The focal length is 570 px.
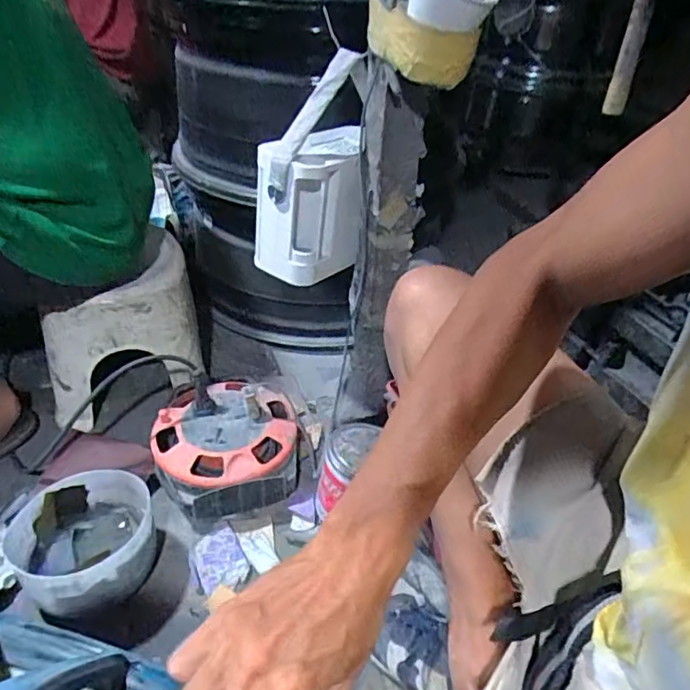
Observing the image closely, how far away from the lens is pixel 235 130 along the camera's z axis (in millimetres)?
895

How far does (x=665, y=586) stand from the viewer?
0.323 metres

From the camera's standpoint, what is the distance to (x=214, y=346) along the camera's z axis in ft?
3.565

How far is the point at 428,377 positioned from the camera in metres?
0.390

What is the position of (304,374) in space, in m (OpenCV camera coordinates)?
(-0.075, 0.053, 1.047)

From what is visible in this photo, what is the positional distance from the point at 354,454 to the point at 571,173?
1.315m

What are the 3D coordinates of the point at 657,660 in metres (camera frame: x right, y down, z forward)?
(0.147, 0.148, 0.269)

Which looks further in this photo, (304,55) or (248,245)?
(248,245)

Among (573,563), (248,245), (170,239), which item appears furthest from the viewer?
(248,245)

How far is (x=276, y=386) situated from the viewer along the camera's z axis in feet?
3.330

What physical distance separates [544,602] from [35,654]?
0.455 meters

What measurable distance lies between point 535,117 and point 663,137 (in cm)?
138.2

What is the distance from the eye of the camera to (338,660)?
305 millimetres

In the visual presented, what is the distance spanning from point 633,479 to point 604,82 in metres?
1.510

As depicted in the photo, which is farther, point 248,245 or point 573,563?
point 248,245

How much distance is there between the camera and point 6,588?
0.667 m

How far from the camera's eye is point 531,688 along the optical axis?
42.2 centimetres

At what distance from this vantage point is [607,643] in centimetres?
33.3

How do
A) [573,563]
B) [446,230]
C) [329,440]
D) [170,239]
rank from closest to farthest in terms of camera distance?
[573,563] → [329,440] → [170,239] → [446,230]

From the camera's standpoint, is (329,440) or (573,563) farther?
(329,440)

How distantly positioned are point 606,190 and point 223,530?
63.0 centimetres

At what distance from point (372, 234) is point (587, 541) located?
42.7 centimetres

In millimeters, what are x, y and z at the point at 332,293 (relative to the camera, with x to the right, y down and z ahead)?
(-24, -94, 1048)
